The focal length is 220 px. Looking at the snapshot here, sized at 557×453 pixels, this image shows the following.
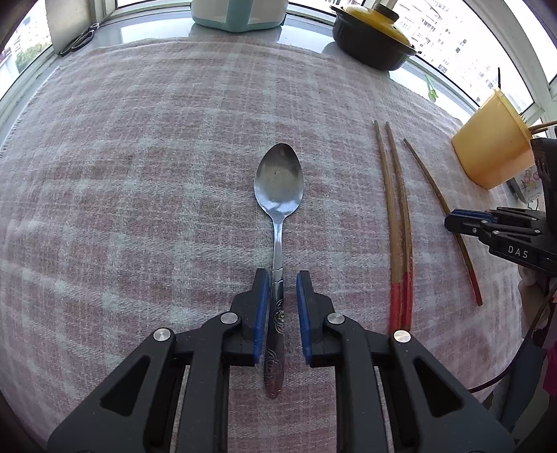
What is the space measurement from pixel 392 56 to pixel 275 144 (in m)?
0.313

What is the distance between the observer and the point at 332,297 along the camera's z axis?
5.23 inches

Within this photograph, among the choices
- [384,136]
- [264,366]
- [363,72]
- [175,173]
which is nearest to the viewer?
[264,366]

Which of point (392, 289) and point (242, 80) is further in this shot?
point (242, 80)

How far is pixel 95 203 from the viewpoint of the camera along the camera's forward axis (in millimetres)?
114

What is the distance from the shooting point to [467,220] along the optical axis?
0.157 metres

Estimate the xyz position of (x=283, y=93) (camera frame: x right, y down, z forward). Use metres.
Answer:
(0.005, -0.132, 0.189)

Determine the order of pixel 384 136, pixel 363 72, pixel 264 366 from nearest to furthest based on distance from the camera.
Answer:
1. pixel 264 366
2. pixel 384 136
3. pixel 363 72

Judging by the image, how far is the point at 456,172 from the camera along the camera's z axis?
0.232 metres

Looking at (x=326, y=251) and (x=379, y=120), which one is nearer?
(x=326, y=251)

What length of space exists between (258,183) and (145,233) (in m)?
0.081

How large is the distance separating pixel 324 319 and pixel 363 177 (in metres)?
0.134

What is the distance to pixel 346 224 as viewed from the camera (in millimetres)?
153

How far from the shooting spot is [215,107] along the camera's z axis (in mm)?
164

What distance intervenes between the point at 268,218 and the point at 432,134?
29.0cm

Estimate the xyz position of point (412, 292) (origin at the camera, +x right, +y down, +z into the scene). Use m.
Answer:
(0.105, 0.052, 0.143)

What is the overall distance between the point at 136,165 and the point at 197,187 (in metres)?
0.053

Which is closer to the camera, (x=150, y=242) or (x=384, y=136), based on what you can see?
(x=150, y=242)

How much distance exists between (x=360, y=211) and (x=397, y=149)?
10.8cm

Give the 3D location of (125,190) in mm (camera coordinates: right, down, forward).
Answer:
(-106, -24, 123)

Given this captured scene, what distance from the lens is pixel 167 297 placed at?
110 mm

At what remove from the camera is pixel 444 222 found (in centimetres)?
18.4

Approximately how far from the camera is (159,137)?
14.2 centimetres
